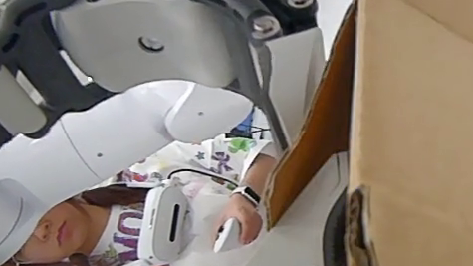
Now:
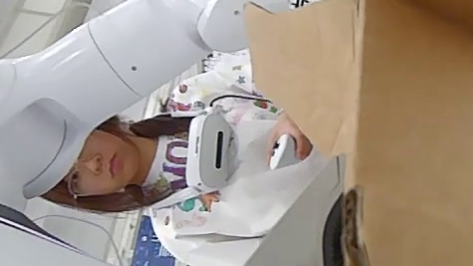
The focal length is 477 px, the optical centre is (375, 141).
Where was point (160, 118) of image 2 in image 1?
[115, 187]
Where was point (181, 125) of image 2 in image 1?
[137, 195]
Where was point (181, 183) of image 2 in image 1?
[132, 255]
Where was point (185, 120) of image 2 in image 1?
[141, 190]
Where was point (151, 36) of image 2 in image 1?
[118, 125]
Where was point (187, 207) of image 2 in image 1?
out of view
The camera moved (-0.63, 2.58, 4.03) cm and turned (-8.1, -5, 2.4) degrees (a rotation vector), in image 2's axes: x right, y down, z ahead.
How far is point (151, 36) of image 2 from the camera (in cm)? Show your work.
Same point in image 1: (118, 125)
Lens distortion: small
Corrected for the turn = (118, 125) rotated by (8.1, 5, -2.4) degrees = (165, 69)
Shift in y = 69 − 36 = 33 px
Pixels from centre = 69 − 141 = -72 px
Depth = (focal length × move down − pixels from centre × move ahead) / shift = (477 × 2.58 − (-72) × 4.03) / 33 = (1230.66 − (-290.16)) / 33 = 1520.82 / 33 = 46.1 cm
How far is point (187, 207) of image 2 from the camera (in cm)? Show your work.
Same point in image 1: out of view, so can't triangulate
Depth by eye ≈ 93.7 cm
